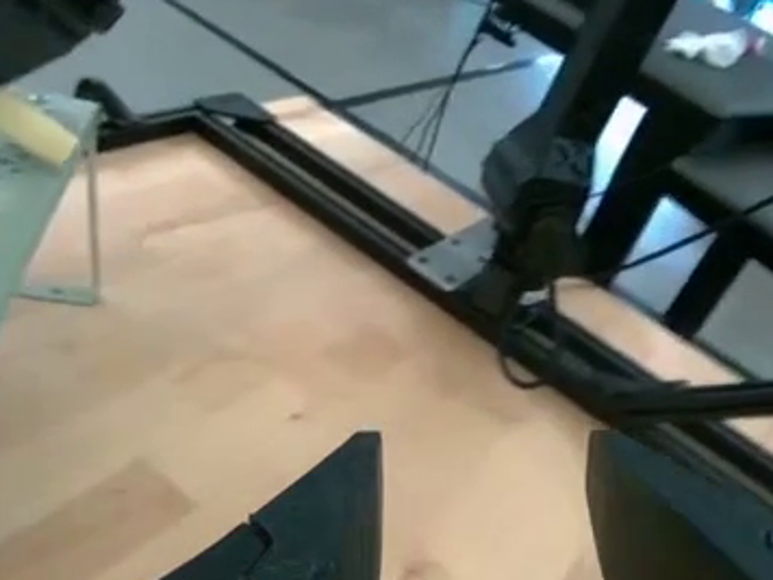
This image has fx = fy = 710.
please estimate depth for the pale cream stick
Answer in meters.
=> approx. 0.347 m
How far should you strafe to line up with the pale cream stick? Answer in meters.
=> 0.214 m to the left
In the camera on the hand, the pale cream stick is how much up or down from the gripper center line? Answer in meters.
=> 0.040 m up
